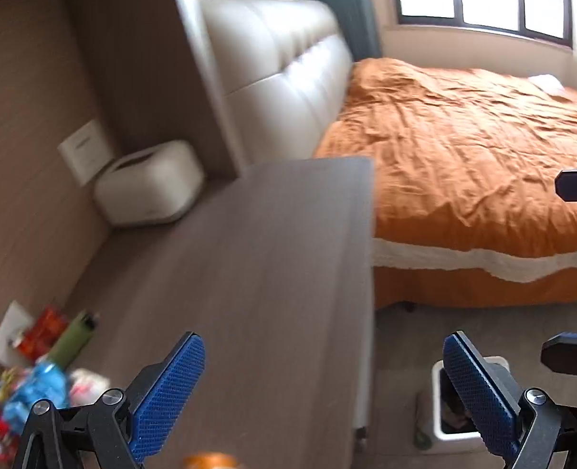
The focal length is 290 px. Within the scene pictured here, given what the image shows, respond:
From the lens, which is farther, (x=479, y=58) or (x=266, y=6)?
(x=479, y=58)

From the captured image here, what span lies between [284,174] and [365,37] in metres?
2.03

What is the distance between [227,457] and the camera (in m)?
0.16

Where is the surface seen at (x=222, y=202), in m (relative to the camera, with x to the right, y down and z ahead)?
(-0.098, -0.048, 0.424)

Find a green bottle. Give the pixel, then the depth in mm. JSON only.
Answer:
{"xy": [72, 336], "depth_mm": 278}

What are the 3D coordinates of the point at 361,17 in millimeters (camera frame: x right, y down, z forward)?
(478, -1619, 1693)

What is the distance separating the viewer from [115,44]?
1.086ft

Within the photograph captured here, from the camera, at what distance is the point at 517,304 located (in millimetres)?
796

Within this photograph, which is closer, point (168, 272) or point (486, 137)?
point (168, 272)

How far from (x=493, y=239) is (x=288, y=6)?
1087 mm

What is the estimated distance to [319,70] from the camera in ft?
3.36

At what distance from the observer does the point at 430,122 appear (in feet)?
3.46

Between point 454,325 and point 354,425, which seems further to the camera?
point 454,325

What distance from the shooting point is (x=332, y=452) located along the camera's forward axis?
160 millimetres

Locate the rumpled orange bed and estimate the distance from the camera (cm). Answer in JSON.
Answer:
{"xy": [483, 157], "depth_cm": 81.1}

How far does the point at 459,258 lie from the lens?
69.1cm

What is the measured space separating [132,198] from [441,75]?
6.323 ft

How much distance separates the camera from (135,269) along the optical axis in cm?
36.7

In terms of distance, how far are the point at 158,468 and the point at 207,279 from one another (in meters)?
0.21
